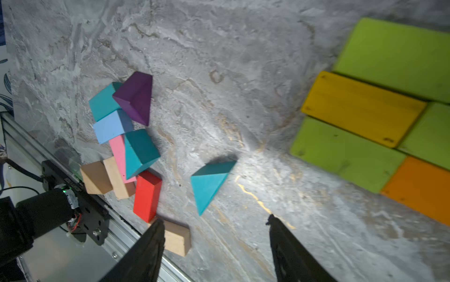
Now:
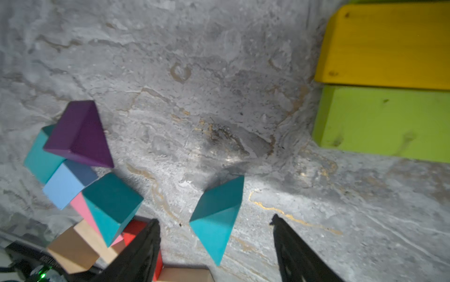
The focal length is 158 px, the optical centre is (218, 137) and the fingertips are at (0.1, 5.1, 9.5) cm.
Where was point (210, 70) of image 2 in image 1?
[236, 82]
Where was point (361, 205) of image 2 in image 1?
[312, 210]
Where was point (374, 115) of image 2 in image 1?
[327, 143]
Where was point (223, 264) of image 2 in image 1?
[201, 227]
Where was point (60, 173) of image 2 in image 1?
[111, 116]
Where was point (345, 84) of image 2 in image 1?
[314, 117]
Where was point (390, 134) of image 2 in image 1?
[335, 159]
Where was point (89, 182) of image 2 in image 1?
[128, 130]
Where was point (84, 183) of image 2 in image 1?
[124, 130]
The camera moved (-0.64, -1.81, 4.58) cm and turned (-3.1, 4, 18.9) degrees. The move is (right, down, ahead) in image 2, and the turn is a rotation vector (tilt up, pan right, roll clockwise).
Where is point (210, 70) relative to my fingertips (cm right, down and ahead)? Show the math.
Same point in image 1: (236, 82)
Lens distortion: small
Without the rotation = (236, 82) rotated by (3.1, -4, -18.9) degrees = (205, 71)
Shift in x = 205 - 210 = -5 px, too small to triangulate
Depth ~ 10.2 cm
Right of the camera ~ -0.5 cm
Down from the camera ~ -4.0 cm
Offset = (right, down, depth) - fingertips = (-0.5, -4.0, 10.2) - (0.1, 5.1, 9.5) = (-0.6, -9.1, 0.7) cm
Is that point where the fingertips would close? no
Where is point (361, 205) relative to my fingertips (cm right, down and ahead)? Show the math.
Same point in image 1: (312, 210)
Lens distortion: small
Without the rotation = (312, 210) rotated by (3.1, -4, -18.9) degrees = (312, 167)
Shift in x = 312 - 361 = -49 px
Pixels from centre = 312 - 218 = 94 px
Depth = (focal length * move right - pixels from centre * move ahead) / shift = (158 * (-0.64) - 94 * 4.58) / (-49) = (-101.12 - 430.52) / (-49) = -531.64 / (-49) = 10.8 cm
Right of the camera ~ 9.9 cm
Down from the camera ~ 4.4 cm
Offset = (right, down, depth) - fingertips = (9.9, 4.4, 10.8) - (0.1, 5.1, 9.5) = (9.8, -0.7, 1.3) cm
Is that point where the fingertips would close? no
